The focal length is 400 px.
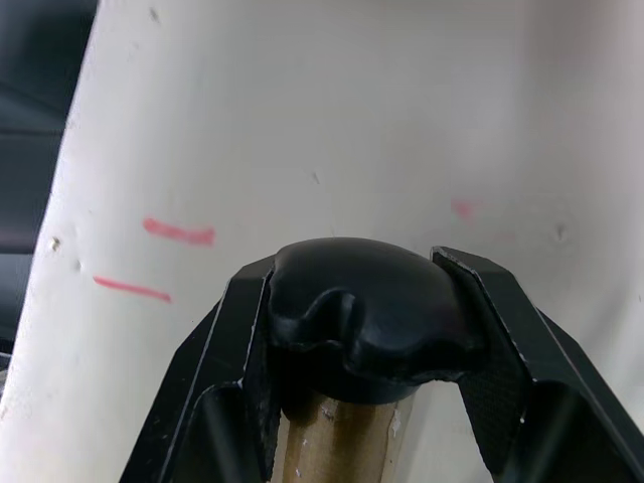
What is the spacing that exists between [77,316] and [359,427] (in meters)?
0.10

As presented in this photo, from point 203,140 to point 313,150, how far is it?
0.118 ft

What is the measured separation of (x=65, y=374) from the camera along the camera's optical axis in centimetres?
13.0

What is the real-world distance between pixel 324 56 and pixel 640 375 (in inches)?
7.19

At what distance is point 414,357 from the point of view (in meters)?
0.06

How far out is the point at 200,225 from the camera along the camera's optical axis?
0.430 feet

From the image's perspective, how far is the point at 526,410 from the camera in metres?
0.06

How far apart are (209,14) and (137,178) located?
0.06 meters

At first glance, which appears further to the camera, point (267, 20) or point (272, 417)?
point (267, 20)

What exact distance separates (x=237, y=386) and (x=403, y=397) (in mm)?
32

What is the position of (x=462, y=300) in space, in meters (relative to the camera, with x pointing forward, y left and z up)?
(0.074, -0.026, -0.012)

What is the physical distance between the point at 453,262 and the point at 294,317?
0.04 m

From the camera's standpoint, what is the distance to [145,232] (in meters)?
0.13

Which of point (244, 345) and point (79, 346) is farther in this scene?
point (79, 346)

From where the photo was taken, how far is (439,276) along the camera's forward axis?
0.08 meters

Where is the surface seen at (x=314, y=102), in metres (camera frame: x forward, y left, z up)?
(0.131, 0.002, 0.046)

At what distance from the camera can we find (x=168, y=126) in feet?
0.41

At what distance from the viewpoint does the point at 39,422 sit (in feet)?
0.43

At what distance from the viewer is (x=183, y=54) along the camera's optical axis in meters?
0.12

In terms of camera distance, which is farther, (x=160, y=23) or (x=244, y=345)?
(x=160, y=23)

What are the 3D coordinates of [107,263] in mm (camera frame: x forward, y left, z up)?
(127, 70, -8)
